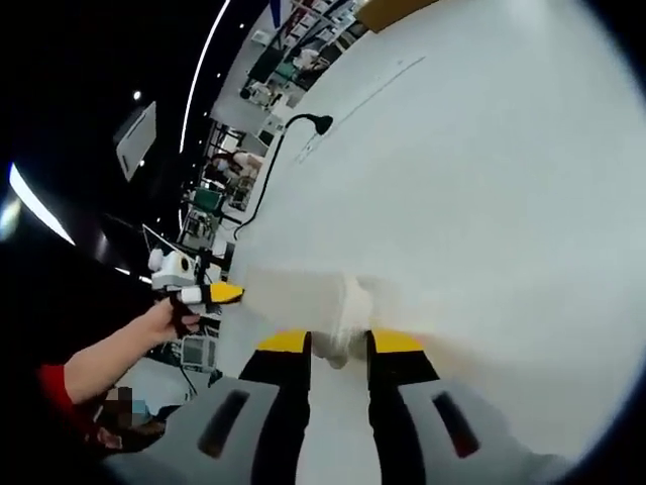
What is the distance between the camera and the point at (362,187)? approximately 7.5 in
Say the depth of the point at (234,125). approximately 189.8 in
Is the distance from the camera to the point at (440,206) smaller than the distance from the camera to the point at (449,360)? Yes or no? no
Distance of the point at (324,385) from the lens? approximately 5.4 in
